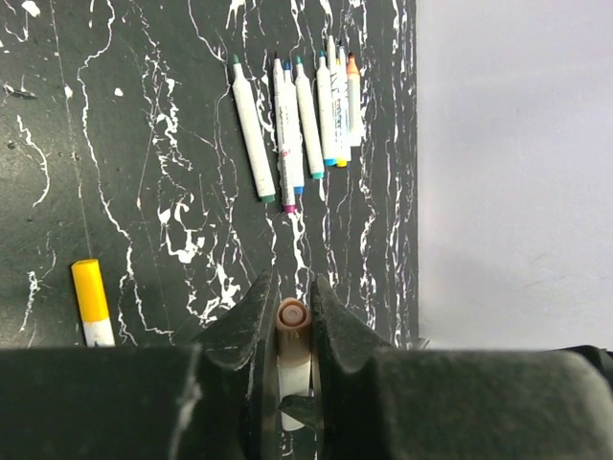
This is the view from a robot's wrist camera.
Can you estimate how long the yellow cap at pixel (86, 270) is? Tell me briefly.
Roughly 32mm at its longest.
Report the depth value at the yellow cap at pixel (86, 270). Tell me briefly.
About 185mm from the camera.
